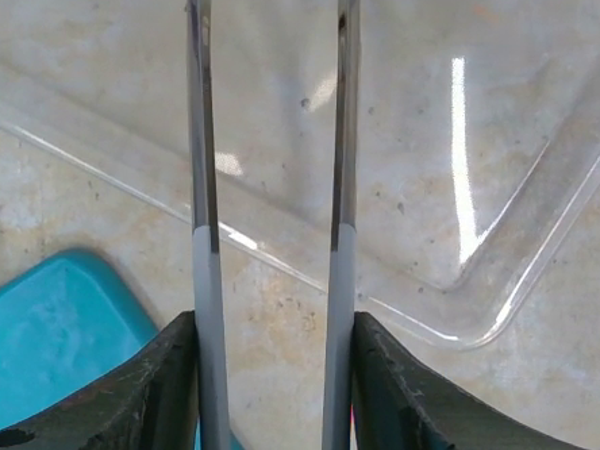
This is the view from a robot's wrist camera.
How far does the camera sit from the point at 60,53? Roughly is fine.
Its depth is about 239 mm.

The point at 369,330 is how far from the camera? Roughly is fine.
126 mm from the camera.

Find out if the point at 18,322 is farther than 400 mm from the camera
No

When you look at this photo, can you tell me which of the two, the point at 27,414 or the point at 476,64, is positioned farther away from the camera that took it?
The point at 27,414 is the farther one.

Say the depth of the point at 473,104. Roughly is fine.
Depth: 230 mm.

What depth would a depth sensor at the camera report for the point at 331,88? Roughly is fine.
233 mm or so.

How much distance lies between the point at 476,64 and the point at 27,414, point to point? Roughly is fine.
It's about 250 mm.

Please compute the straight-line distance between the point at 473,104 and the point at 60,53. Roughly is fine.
approx 168 mm

